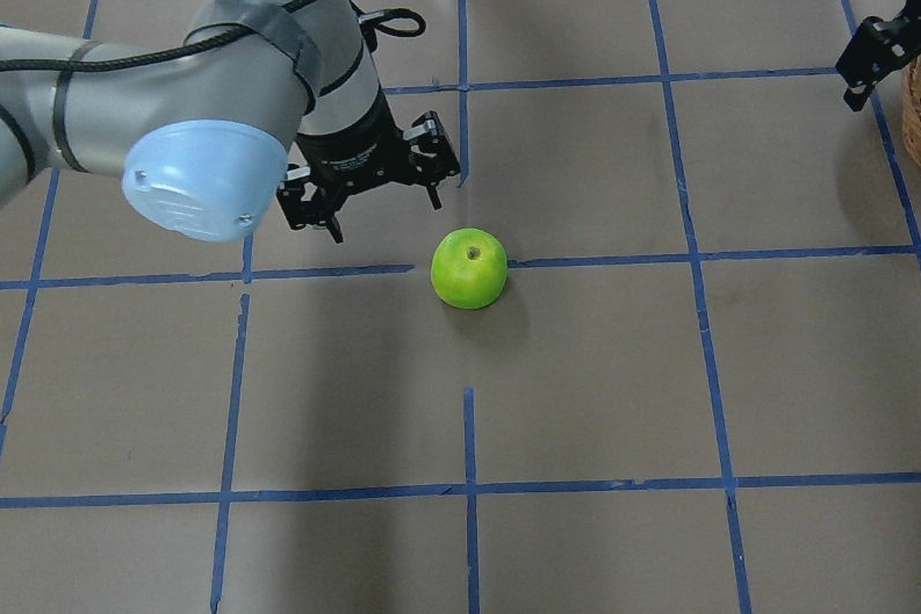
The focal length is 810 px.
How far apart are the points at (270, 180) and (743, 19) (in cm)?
77.5
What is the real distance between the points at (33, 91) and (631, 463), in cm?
60.5
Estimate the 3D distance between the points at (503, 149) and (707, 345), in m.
0.32
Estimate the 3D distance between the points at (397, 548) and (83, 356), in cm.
39.4
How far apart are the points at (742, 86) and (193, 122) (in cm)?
74.3
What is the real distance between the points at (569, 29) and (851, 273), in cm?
43.7
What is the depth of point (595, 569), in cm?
74.8
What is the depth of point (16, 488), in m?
0.81
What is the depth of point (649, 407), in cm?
80.7
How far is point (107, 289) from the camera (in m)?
0.90
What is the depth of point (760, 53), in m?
0.98
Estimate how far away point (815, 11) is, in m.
1.00
